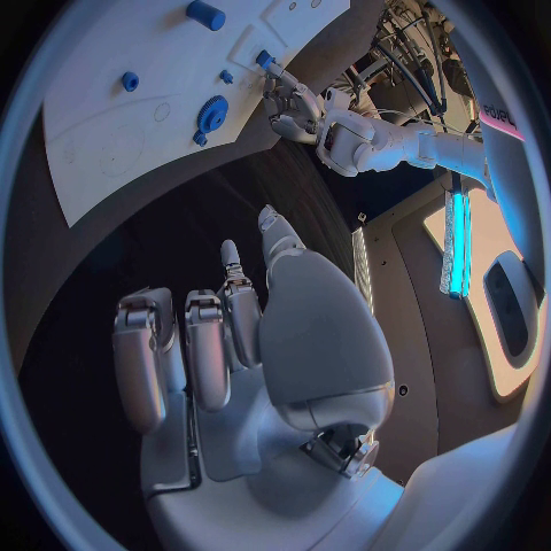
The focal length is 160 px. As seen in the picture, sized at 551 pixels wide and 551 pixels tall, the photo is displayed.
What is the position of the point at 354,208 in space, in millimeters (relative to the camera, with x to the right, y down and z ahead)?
(1536, -985, 2529)

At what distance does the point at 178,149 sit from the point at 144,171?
0.070 meters

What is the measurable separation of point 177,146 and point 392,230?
8.840ft

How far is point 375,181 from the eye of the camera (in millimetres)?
2113

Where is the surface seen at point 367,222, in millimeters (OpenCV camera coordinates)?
(1835, -800, 2541)

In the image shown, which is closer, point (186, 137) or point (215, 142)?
point (186, 137)

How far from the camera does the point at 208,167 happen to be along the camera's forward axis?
0.379 metres

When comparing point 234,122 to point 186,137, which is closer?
point 186,137

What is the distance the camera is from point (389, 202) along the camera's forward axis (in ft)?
7.125

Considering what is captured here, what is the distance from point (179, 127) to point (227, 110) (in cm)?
11.0

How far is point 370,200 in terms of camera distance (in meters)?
2.317

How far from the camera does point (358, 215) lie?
2.557 metres

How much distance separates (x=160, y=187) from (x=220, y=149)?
19.1cm

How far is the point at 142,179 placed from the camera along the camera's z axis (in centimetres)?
20.0

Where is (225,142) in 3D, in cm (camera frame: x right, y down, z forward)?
(-11.6, -27.0, 33.2)

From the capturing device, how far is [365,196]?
7.628 ft

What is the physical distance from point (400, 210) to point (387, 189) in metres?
0.363

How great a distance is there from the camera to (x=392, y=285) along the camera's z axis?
149.1 centimetres

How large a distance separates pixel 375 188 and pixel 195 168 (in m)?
2.896

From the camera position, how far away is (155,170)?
0.708 feet
